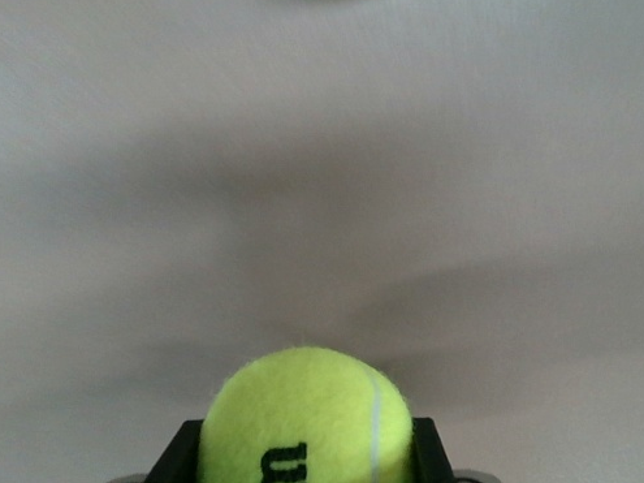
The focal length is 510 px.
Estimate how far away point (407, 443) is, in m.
0.14
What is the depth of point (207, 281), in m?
0.19
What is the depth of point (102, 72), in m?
0.17
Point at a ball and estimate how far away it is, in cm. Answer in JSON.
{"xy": [305, 478], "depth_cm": 12.2}
